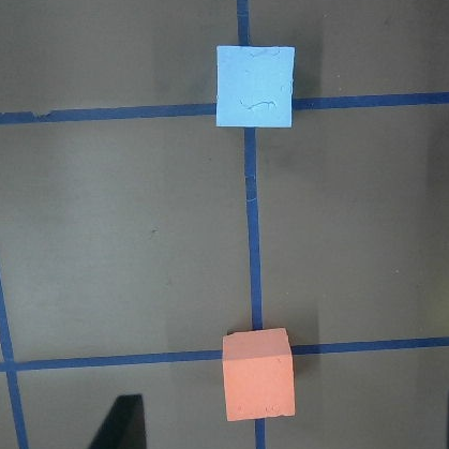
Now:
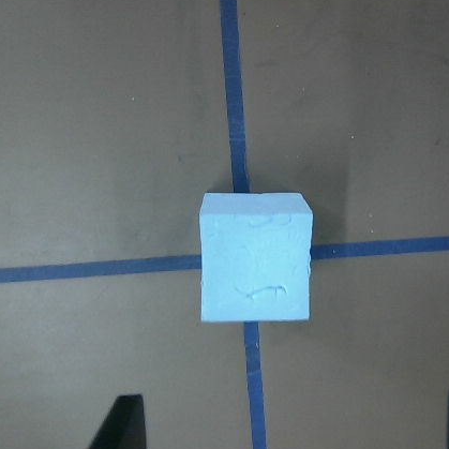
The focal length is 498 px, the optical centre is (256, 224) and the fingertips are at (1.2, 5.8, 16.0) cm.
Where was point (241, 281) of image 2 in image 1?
[244, 96]
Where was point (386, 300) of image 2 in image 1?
[350, 143]
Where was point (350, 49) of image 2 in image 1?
out of view
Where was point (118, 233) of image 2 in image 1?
[154, 84]
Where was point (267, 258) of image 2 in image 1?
[262, 79]
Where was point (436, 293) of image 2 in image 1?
[388, 138]
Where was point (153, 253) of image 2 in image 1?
[180, 101]
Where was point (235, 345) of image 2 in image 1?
[238, 177]
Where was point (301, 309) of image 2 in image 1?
[286, 119]
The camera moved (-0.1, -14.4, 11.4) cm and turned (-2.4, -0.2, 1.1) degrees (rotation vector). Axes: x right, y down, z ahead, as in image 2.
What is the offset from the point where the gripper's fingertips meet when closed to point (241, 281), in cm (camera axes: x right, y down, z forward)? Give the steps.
Match in image 1: (244, 96)
Lens distortion: small
With the camera's turn undone = (244, 96) rotated by (2.4, 0.2, -1.1) degrees = (243, 74)
Disparity in y = 74 - 281 = -207 px
Pixels from centre = 74 - 224 = -150 px
Depth = (focal length · move down - pixels from centre · move ahead) / disparity = (498 · (-14.4) - (-150) · 11.4) / (-207) = (-7171.2 - (-1710)) / (-207) = -5461.2 / (-207) = 26.4 cm
Right of the camera = (x - centre x) · depth / focal length = (241 - 256) · 26.4 / 498 = -0.8 cm
Down from the camera = (y - centre y) · depth / focal length = (281 - 224) · 26.4 / 498 = 3.0 cm
Offset = (right, down, depth) - fingertips = (-0.8, 3.0, 26.4) - (1.2, 5.8, 16.0) = (-2.0, -2.8, 10.4) cm
Between the fingers? no
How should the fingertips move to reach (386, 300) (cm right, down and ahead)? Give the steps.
Match in image 1: (350, 143)
Lens distortion: small
With the camera's turn undone = (350, 143) rotated by (2.4, 0.2, -1.1) degrees = (351, 120)
Disparity in y = 120 - 300 = -180 px
Pixels from centre = 120 - 224 = -104 px
Depth = (focal length · move down - pixels from centre · move ahead) / disparity = (498 · (-14.4) - (-104) · 11.4) / (-180) = (-7171.2 - (-1185.6)) / (-180) = -5985.6 / (-180) = 33.3 cm
Right of the camera = (x - centre x) · depth / focal length = (386 - 256) · 33.3 / 498 = 8.7 cm
Down from the camera = (y - centre y) · depth / focal length = (300 - 224) · 33.3 / 498 = 5.1 cm
Offset = (right, down, depth) - fingertips = (8.7, 5.1, 33.3) - (1.2, 5.8, 16.0) = (7.5, -0.7, 17.3) cm
Between the fingers? no
